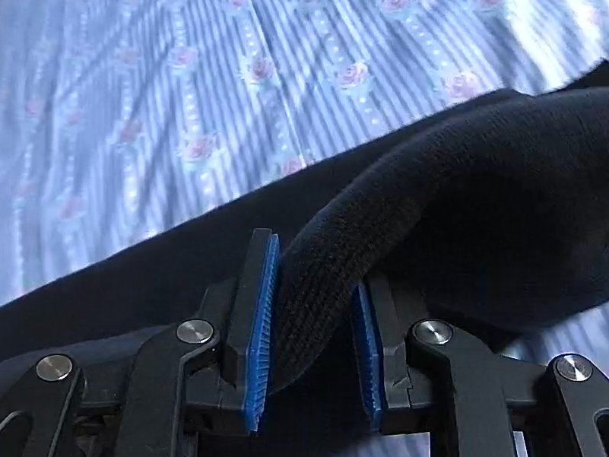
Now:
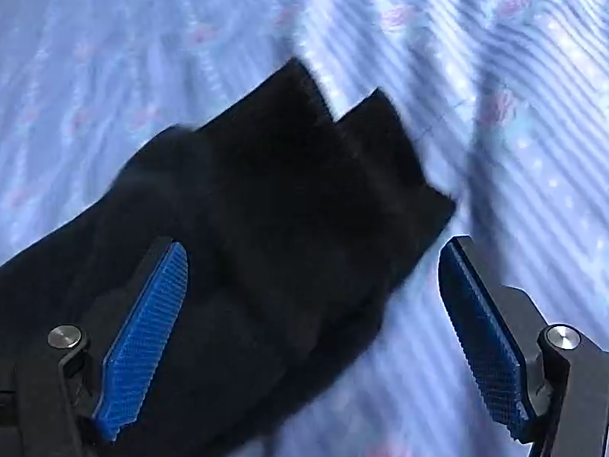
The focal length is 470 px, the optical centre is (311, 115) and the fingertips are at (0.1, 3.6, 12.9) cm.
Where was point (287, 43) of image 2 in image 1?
[500, 24]
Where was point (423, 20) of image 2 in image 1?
out of view
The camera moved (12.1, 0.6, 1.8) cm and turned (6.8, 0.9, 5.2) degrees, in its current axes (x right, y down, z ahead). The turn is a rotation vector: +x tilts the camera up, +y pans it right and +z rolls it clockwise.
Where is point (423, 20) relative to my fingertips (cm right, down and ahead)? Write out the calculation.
Match in image 1: out of view, so can't triangulate
Depth by eye ≈ 23.6 cm
Right of the camera ≈ 5.8 cm
Down from the camera ≈ -5.0 cm
Offset = (right, down, depth) − fingertips = (5.8, -5.0, 23.6) − (0.1, 3.6, 12.9) = (5.7, -8.6, 10.7) cm
If I closed now, would that point be between the fingertips? no
